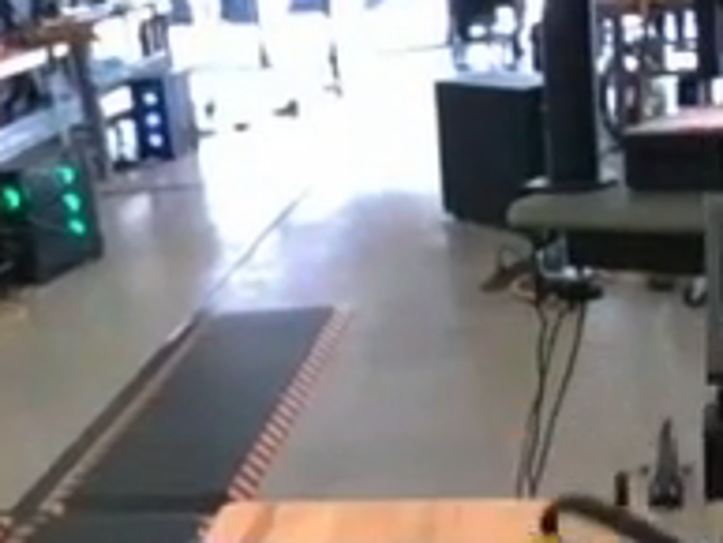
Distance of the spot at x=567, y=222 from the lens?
About 110.7 cm from the camera.

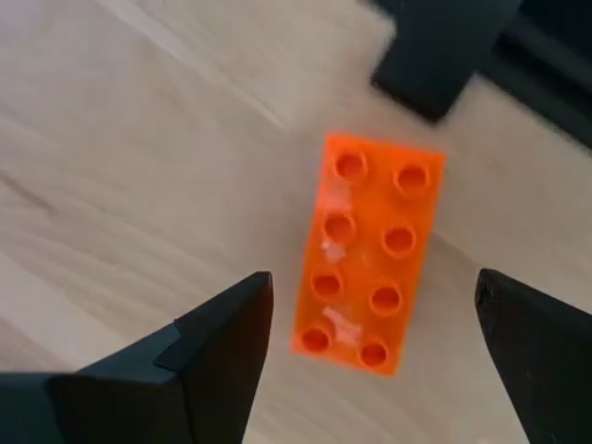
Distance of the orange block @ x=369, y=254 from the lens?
About 11.2 cm from the camera.

